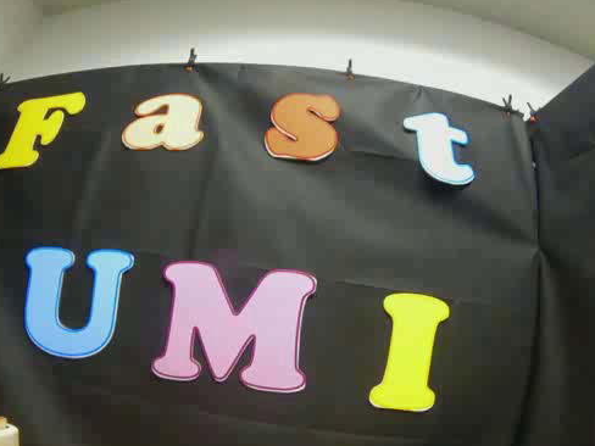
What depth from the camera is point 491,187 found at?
0.994 meters

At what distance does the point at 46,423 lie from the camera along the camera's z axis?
0.686m

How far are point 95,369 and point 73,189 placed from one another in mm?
545

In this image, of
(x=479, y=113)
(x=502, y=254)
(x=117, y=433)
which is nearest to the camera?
(x=117, y=433)

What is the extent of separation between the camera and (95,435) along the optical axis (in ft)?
2.240

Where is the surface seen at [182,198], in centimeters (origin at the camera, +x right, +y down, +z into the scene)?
(-27.3, -7.7, 93.8)

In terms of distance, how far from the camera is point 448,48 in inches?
51.27

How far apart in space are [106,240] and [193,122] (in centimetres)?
43.1

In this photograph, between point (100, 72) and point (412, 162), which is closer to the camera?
point (412, 162)

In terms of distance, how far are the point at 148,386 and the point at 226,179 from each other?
1.905 ft

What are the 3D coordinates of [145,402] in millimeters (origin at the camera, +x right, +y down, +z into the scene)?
(-326, 427, 724)

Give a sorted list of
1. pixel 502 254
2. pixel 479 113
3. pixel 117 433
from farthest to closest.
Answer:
1. pixel 479 113
2. pixel 502 254
3. pixel 117 433

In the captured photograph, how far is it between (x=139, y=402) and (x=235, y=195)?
586mm

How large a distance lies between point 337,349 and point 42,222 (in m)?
0.833

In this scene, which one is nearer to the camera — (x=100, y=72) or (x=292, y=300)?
(x=292, y=300)

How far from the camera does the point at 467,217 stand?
3.107 feet

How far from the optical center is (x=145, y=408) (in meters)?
0.718

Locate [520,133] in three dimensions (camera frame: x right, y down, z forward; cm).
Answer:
(68.8, -36.3, 109.7)

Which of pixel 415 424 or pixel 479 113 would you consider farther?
pixel 479 113

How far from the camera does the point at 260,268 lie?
2.834 feet

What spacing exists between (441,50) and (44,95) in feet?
4.550

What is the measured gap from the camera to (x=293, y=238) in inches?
35.37

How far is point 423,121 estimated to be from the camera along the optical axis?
42.42 inches
